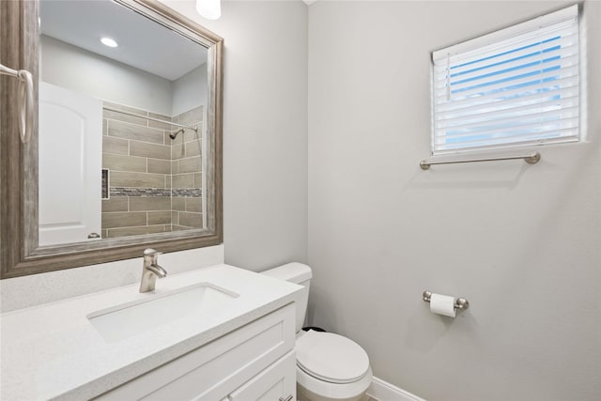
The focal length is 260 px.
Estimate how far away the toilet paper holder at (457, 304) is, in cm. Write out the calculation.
Opposite edges: (422, 296), (469, 305)
True size ≈ 23.4 cm
Size in pixels = √((469 − 422)² + (305 − 296)²) = 48 px
Depth = focal length × true size ÷ size in pixels = 260 × 23.4 ÷ 48 = 126.8 cm
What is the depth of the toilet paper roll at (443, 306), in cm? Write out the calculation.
Opposite edges: (429, 304), (454, 304)
True size ≈ 12.6 cm
Size in pixels = 454 − 429 = 25 px
Depth = focal length × true size ÷ size in pixels = 260 × 12.6 ÷ 25 = 131.0 cm
